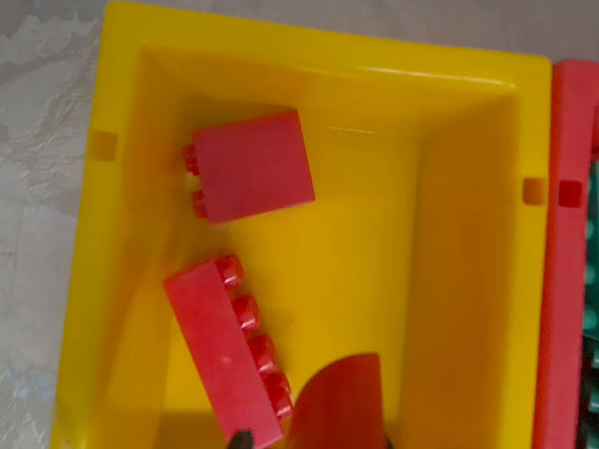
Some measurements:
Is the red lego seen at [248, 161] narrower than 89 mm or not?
yes
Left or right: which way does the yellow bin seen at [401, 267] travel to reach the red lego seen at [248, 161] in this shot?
left
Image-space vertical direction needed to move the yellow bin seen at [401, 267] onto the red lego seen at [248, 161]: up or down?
up
